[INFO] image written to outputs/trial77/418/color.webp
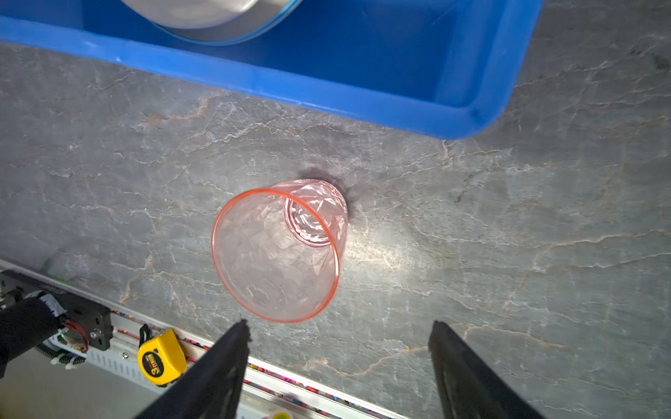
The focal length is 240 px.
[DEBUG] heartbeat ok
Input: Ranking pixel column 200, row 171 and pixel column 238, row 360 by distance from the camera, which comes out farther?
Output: The more distant is pixel column 200, row 171.
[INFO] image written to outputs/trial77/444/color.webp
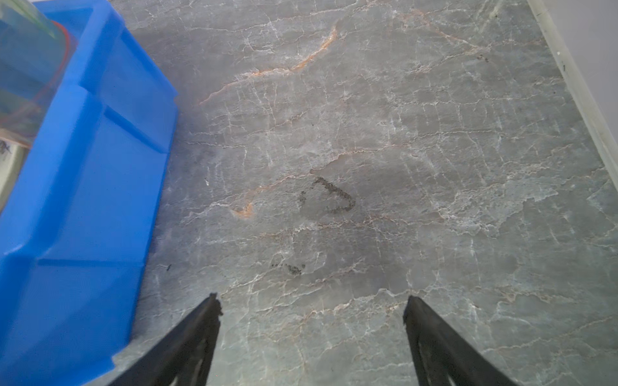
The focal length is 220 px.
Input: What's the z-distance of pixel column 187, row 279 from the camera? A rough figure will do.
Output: That's 18 centimetres.
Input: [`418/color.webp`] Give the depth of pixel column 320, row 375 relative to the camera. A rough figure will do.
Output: 28 centimetres or so.
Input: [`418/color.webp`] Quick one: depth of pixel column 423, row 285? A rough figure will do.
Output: 22 centimetres from the camera.
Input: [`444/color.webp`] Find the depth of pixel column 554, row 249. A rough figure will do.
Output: It's 16 centimetres away.
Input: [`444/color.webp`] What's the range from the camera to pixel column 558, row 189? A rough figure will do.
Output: Pixel column 558, row 189 sits about 18 centimetres away.
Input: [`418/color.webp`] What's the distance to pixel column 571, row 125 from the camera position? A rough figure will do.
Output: Looks like 17 centimetres.
